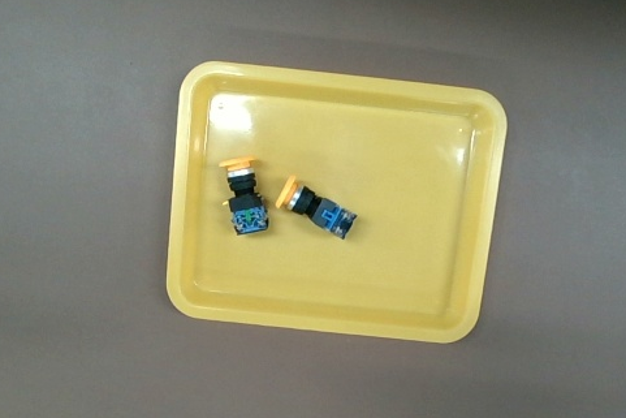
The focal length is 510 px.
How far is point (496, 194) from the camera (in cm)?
53.0
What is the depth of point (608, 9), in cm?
52.3
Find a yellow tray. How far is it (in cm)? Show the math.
Position in the image: (402, 153)
Endpoints: (173, 186), (492, 218)
Span in pixels = √((492 - 173)² + (218 - 186)²) = 321 px
Real span ≈ 34.0 cm
Depth = focal length × real span / span in pixels = 510 × 34.0 / 321 = 54.0 cm
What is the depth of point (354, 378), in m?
0.573
